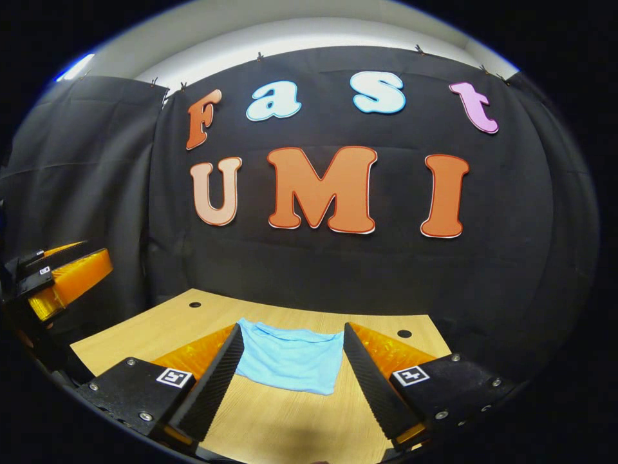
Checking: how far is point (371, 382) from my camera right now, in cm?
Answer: 8.0 cm
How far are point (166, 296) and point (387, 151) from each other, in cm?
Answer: 112.6 cm
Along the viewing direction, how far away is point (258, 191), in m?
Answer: 0.689 m
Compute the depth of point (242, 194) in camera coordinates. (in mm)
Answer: 703 mm
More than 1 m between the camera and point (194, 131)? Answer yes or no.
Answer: no
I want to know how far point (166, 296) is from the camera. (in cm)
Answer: 75.0 cm
